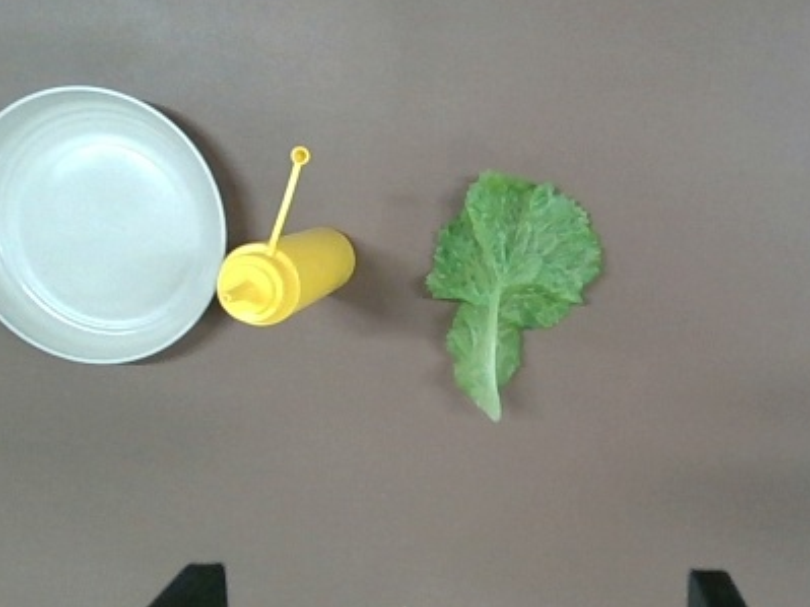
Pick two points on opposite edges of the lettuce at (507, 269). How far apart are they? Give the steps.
Real size ≈ 14.1 cm
Edge pixels: (449, 352), (561, 193)
Apparent size = √((561 − 449)² + (352 − 193)²) = 194 px
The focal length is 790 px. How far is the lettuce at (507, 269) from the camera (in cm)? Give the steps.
Depth = focal length × real size / apparent size = 790 × 14.1 / 194 = 57.4 cm
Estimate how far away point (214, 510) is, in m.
0.621
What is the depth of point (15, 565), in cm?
63.3
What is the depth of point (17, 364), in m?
0.605
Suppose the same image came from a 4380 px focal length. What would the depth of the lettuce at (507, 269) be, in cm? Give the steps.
Depth = focal length × real size / apparent size = 4380 × 14.1 / 194 = 318.3 cm
